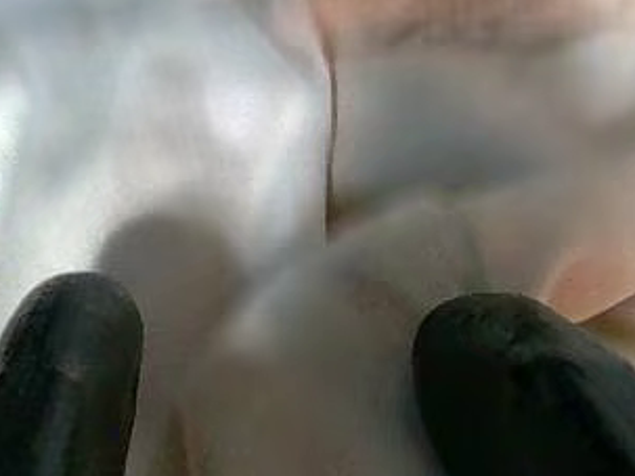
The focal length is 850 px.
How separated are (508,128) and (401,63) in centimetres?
2.3

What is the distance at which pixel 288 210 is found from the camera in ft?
0.43

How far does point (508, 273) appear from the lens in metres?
0.12

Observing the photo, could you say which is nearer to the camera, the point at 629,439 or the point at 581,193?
the point at 629,439

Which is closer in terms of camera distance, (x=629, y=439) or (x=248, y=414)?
(x=629, y=439)

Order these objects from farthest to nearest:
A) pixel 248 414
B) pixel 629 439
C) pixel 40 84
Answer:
pixel 40 84
pixel 248 414
pixel 629 439

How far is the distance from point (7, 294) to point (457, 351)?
0.07m

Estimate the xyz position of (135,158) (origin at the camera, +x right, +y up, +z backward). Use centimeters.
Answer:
(-2.9, 1.3, -13.3)

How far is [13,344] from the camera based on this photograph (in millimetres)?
78

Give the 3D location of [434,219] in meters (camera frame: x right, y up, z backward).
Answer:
(0.016, 0.003, -0.123)

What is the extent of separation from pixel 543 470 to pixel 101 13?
0.371 feet

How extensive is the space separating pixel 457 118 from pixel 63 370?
0.09 m

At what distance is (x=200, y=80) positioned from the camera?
0.14 meters

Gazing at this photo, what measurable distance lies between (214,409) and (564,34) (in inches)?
3.64

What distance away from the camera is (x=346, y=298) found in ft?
0.37

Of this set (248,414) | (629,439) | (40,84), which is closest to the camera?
(629,439)

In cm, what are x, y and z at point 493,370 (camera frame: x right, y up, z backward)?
(1.7, -1.3, -8.7)

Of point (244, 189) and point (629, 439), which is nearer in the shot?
point (629, 439)

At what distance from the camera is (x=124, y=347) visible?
87 mm

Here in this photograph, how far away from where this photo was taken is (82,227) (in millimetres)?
126

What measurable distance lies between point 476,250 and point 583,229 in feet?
0.05

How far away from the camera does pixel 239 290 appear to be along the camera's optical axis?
0.12 m

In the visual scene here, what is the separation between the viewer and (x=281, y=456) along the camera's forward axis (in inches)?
3.92
